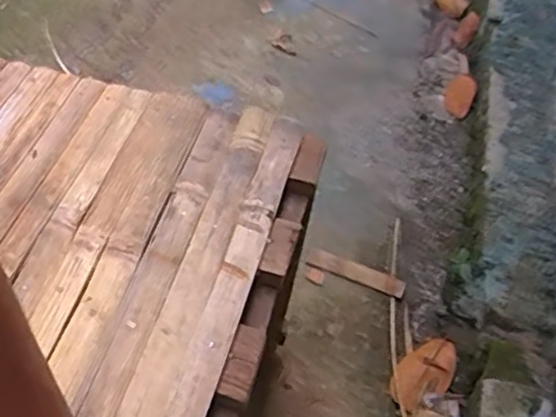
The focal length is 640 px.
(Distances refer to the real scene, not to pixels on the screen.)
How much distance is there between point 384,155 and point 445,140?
0.425 feet

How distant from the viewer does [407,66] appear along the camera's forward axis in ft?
4.576

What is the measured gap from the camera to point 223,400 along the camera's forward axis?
1.515 feet

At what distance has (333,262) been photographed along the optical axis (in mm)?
1054

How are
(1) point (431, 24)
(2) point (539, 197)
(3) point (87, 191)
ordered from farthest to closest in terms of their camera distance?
(1) point (431, 24) > (2) point (539, 197) > (3) point (87, 191)

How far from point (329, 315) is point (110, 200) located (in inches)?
21.27

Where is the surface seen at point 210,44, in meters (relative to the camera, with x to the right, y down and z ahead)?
(-0.150, -0.361, 1.410)

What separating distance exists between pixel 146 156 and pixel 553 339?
61.5 centimetres

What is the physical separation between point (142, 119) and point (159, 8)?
951 millimetres

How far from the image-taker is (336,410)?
898 millimetres

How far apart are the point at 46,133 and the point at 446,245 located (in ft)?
2.385

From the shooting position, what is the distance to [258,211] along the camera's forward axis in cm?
54.0

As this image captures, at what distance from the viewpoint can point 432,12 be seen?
1534 mm

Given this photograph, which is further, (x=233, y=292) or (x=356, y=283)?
(x=356, y=283)

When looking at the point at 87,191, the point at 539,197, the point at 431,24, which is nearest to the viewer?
the point at 87,191

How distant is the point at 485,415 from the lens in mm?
852

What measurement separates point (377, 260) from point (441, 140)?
32.6 centimetres

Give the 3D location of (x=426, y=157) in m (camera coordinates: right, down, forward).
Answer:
(0.276, -0.095, 1.254)

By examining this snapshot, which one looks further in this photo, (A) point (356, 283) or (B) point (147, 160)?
(A) point (356, 283)

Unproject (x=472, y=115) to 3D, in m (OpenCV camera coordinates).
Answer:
(0.373, -0.180, 1.300)

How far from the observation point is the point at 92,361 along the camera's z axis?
443 mm

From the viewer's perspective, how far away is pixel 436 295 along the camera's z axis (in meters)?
1.056

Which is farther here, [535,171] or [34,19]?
[34,19]
